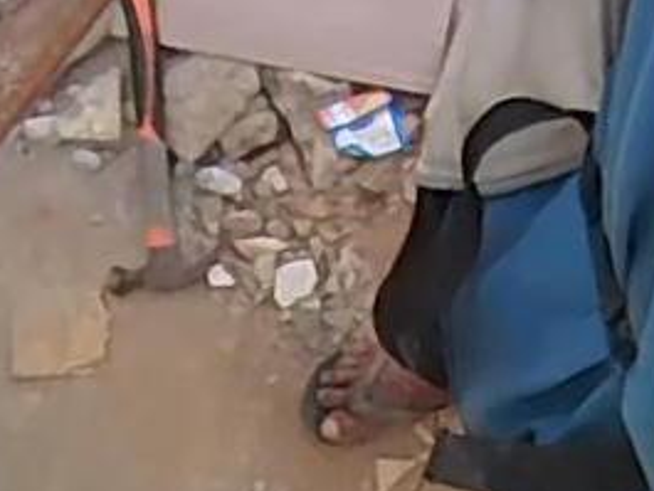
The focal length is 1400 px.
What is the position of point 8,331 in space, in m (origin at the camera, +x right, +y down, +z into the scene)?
(-0.330, 0.090, 1.483)

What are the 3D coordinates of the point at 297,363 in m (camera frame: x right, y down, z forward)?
(-0.031, 0.126, 1.491)

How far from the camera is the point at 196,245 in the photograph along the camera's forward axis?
4.968ft

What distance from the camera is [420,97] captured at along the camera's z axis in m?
1.520

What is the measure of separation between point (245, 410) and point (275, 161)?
271mm

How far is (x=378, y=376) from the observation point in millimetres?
1434

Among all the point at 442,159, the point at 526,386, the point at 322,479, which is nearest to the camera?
the point at 526,386

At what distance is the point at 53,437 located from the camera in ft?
4.801

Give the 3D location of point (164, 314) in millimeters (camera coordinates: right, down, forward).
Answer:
(-172, 73, 1497)

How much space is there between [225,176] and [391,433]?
330mm

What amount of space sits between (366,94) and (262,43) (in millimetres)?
124

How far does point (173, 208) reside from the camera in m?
1.521

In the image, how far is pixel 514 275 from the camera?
20.62 inches

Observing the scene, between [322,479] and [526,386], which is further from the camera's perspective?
[322,479]

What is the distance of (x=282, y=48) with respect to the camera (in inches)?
59.10

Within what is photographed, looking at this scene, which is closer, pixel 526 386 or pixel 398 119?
pixel 526 386

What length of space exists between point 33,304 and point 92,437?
0.153 m

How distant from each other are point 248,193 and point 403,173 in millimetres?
170

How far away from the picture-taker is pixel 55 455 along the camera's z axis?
4.786 feet

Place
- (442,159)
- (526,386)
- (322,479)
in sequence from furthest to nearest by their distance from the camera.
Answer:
(322,479), (442,159), (526,386)

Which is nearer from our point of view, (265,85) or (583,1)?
(583,1)

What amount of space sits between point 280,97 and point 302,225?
141 millimetres

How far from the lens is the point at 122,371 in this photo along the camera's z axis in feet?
4.862
